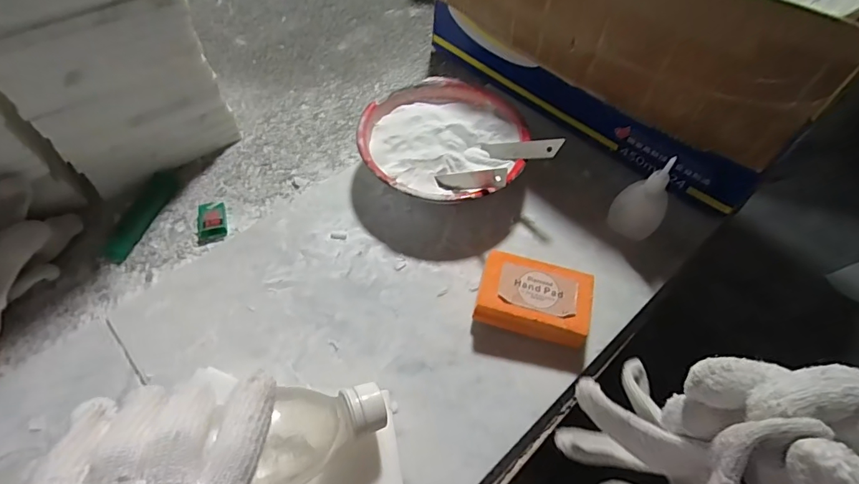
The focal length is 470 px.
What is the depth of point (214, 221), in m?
0.454
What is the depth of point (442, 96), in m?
0.459
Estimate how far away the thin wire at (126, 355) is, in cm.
38.3
